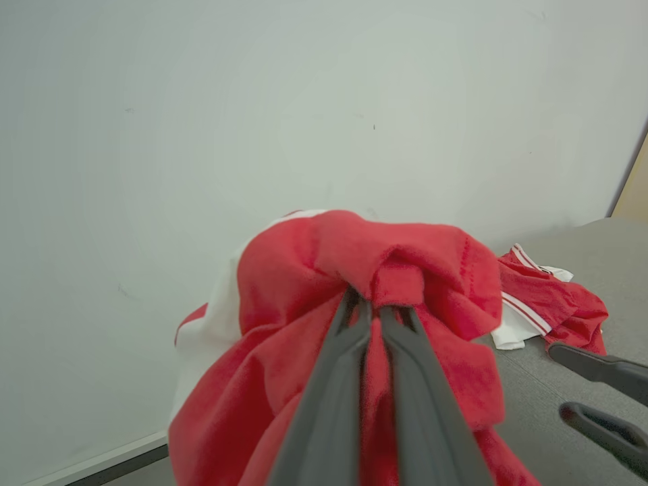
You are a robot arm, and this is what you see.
Question: does the camera sit more than 52mm from the surface at [618, 446]
True or false?
Answer: true

Question: Camera distance of the surface at [532, 441]? Roughly is fine.
Answer: 404mm

Question: The surface at [126, 19] — depth? Roughly is fine.
Answer: 385mm

Question: Estimate the true distance between the surface at [74, 360] and the surface at [13, 142]. Roughly is fine.
Answer: 303mm

Question: Compared with the surface at [155, 97], is the surface at [414, 348] farther from the camera? True or false?
Answer: false

Question: distance from camera to the surface at [74, 360]? Roughly is fine.
Answer: 499mm

Question: the camera and the surface at [13, 142] less than 300mm apart? True or false?
Answer: false

